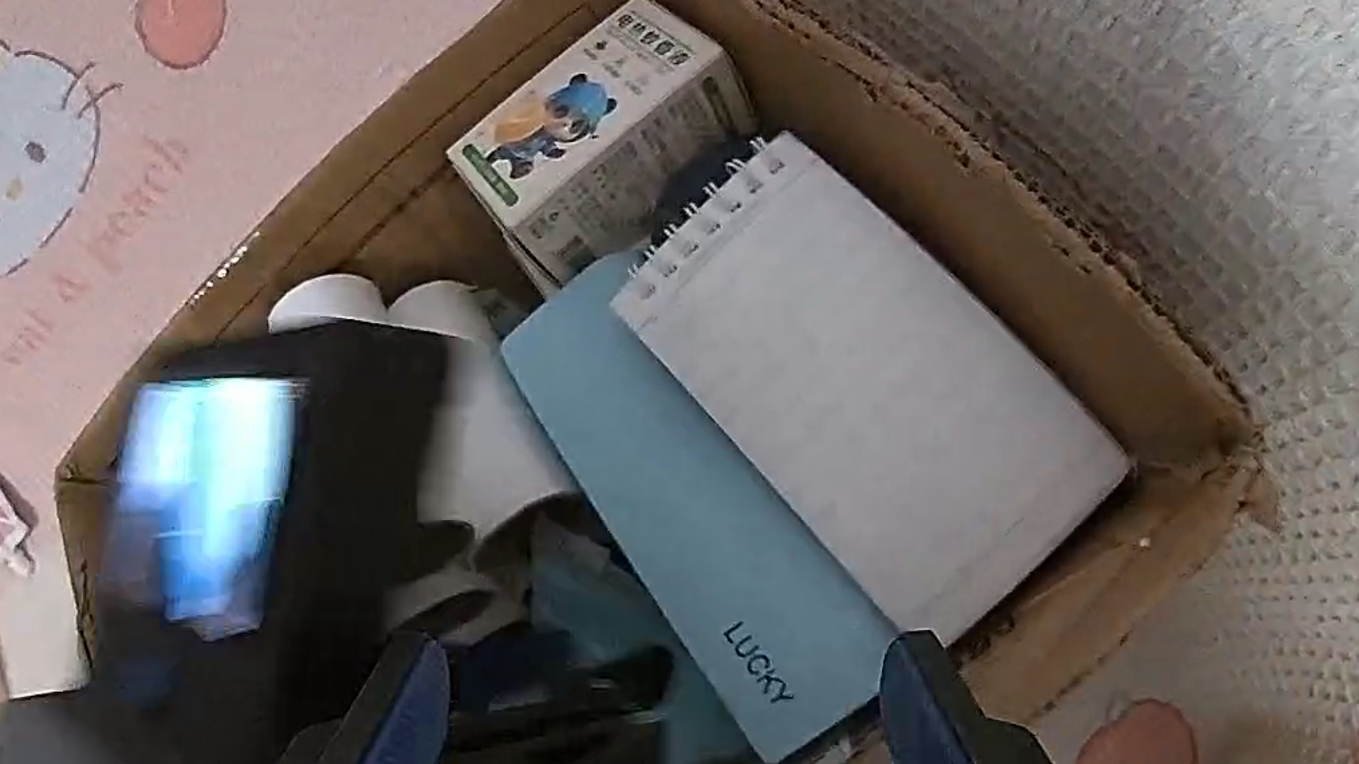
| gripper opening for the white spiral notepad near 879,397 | 68 millimeters. |
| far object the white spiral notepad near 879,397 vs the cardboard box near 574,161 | The cardboard box. |
